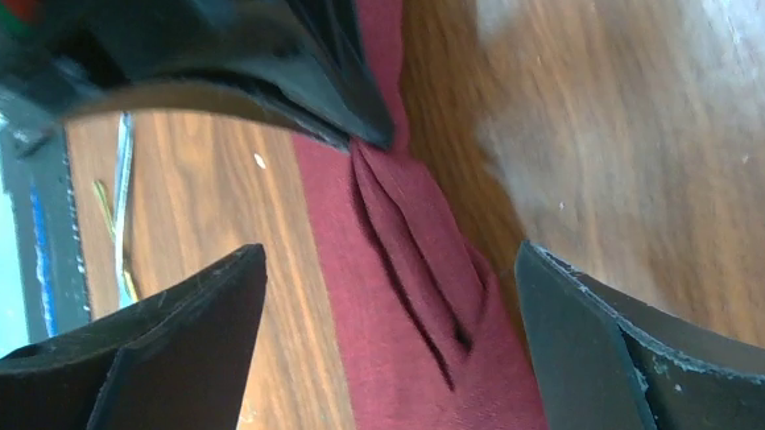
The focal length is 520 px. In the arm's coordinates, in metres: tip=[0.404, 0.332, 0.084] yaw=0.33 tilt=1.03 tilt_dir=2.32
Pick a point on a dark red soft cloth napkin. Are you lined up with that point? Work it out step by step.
Dark red soft cloth napkin: at (446, 405)
Where the gripper would land if lowered straight down: (451, 246)
Offset right in the image ≈ -0.004 m
Offset up in the image ≈ -0.057 m
Image right, in the arm's axes = (cos(yaw), sin(yaw)) = (cos(0.33), sin(0.33)) = (0.946, 0.324)
Image up, in the arm's axes = (-sin(yaw), cos(yaw)) = (-0.324, 0.946)
Move = offset right × image right + offset up × image up = -0.004 × (0.946, 0.324) + (-0.057) × (-0.324, 0.946) = (0.015, -0.055) m
New position = tip + move = (0.404, 0.332) + (0.015, -0.055) = (0.419, 0.277) m
Distance to move = √(0.015² + (-0.055)²) = 0.057 m
Lined up (within 0.02 m)? 0.057 ≥ 0.02, so no
